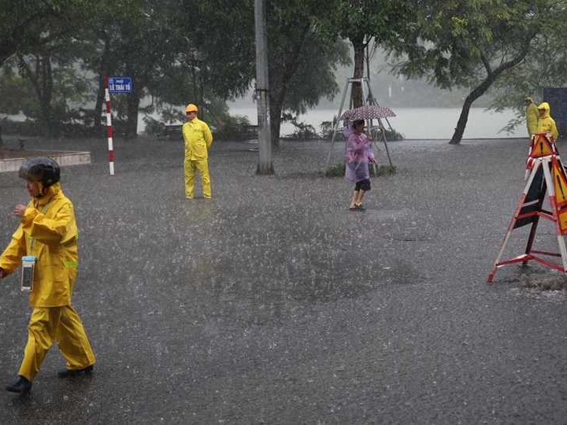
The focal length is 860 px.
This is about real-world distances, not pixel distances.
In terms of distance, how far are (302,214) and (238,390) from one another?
8503mm

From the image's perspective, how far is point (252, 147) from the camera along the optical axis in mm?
35403

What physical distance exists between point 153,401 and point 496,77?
34825 mm

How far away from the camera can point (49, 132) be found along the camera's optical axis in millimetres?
47436

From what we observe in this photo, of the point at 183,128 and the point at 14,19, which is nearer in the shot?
the point at 183,128

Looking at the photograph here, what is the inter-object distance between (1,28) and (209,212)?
22.7m

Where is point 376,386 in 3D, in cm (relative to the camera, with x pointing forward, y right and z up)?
(542, 59, -110)

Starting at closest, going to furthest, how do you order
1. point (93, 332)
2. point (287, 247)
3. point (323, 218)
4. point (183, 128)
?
1. point (93, 332)
2. point (287, 247)
3. point (323, 218)
4. point (183, 128)

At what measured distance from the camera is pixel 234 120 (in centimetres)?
4520

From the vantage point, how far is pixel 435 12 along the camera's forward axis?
3283cm

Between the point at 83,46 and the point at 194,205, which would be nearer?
the point at 194,205

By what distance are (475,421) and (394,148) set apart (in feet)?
94.0

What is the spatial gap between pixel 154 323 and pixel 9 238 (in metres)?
5.55

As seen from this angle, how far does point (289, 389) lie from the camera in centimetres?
544

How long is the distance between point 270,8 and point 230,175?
9170 millimetres

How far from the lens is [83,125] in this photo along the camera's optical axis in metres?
47.9

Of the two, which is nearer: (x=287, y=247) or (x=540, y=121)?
(x=287, y=247)

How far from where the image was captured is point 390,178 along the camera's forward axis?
20289mm

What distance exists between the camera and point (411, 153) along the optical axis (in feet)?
97.7

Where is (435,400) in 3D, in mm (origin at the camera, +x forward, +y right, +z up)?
(5137, 916, -1135)

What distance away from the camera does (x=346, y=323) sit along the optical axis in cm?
705

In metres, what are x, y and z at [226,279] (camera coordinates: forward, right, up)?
(8.93, -0.59, -0.70)

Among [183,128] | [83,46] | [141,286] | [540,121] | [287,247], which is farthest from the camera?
[83,46]
